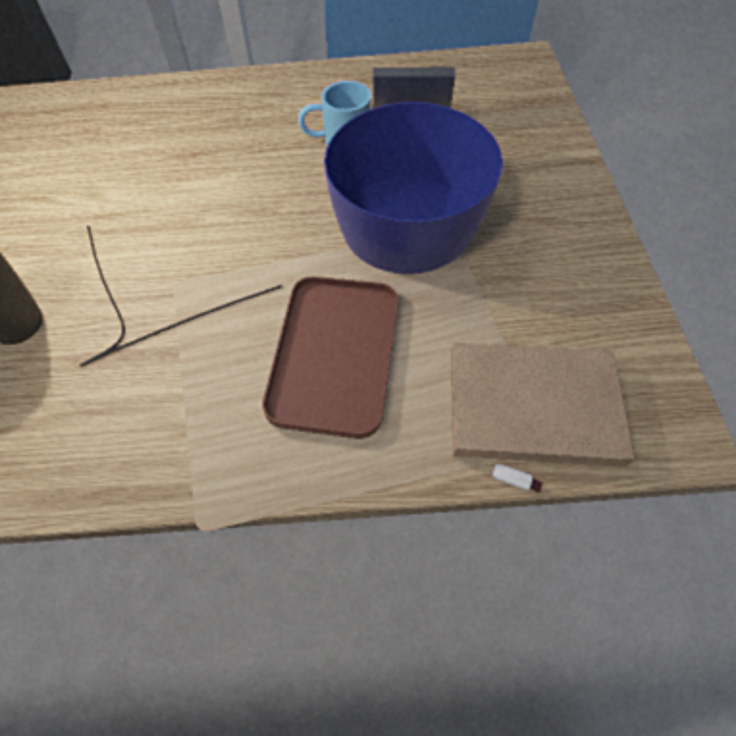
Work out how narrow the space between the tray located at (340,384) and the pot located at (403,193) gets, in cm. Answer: 2.8 centimeters
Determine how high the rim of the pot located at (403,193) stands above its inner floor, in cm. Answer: 11.3 centimeters
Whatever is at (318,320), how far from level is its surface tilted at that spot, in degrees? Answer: 0 degrees
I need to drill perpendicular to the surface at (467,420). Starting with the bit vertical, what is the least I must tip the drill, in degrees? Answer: 0 degrees
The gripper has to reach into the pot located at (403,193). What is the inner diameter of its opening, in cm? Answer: 22.4 centimeters
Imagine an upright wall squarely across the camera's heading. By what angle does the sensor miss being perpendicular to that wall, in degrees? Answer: 30 degrees
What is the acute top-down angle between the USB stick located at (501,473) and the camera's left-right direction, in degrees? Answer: 22 degrees
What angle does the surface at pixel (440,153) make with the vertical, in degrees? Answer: 10 degrees
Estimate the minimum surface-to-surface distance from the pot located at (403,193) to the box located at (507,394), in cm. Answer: 12.5 centimeters
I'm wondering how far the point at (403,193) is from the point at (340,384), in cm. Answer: 34.1 centimeters
